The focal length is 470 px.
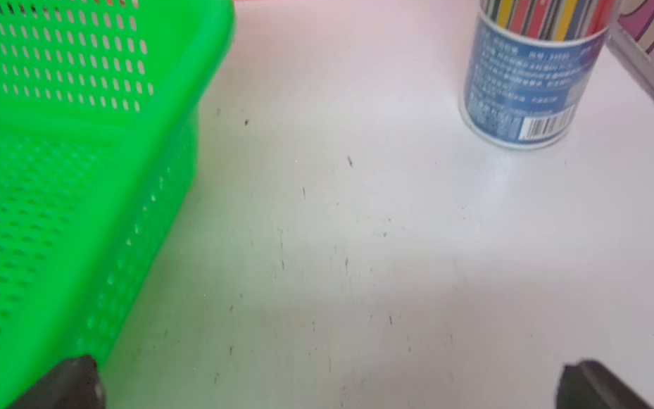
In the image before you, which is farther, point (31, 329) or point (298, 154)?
point (298, 154)

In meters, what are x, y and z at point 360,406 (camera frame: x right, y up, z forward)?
(0.014, -0.072, 0.202)

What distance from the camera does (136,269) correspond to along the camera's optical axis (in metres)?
0.21

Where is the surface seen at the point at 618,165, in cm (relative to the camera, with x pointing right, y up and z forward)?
(17.2, 2.3, 27.2)

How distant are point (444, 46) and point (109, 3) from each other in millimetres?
228

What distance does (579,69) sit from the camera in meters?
0.24

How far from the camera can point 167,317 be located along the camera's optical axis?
224 millimetres

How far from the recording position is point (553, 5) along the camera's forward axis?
0.680ft

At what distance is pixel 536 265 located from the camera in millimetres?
235

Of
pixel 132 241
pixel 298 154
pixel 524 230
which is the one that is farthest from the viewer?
pixel 298 154

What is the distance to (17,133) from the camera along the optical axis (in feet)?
0.95

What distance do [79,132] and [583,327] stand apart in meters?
0.29

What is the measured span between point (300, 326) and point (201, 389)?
0.149ft

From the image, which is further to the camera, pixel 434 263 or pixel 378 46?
pixel 378 46

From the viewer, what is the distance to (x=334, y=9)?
0.37 metres

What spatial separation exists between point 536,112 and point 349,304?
143mm

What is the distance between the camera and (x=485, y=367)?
0.21 metres

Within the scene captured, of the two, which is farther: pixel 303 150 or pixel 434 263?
pixel 303 150

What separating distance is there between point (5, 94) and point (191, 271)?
0.17 m

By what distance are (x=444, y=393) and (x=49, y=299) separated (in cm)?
15.0

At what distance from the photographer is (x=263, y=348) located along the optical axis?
0.22 metres

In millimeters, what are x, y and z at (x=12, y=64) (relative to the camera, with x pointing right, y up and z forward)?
(-185, 78, 275)

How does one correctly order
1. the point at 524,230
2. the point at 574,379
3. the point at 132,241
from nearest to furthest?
the point at 574,379 < the point at 132,241 < the point at 524,230
